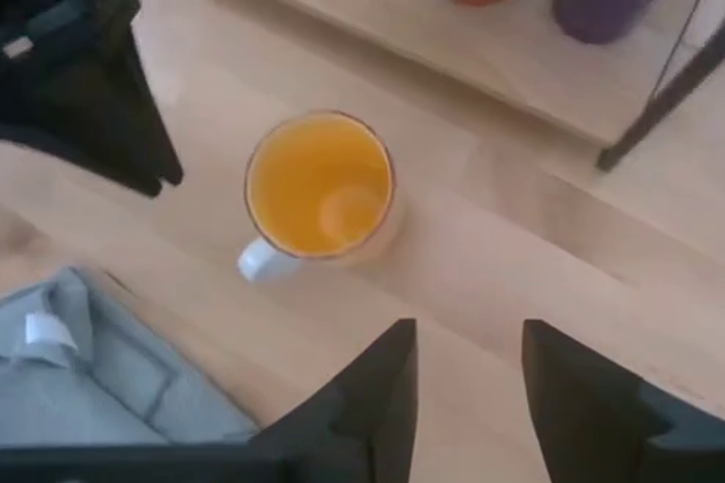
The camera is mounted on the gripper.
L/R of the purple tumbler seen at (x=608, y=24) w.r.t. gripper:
right
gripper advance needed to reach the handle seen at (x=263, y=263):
17 centimeters
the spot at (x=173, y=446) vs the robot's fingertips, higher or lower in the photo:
lower
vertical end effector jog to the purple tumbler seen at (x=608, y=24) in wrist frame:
up 9 centimeters
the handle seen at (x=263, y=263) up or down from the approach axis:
down
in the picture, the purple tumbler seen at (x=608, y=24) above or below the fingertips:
above
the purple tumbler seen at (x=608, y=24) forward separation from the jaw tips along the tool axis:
25 centimeters
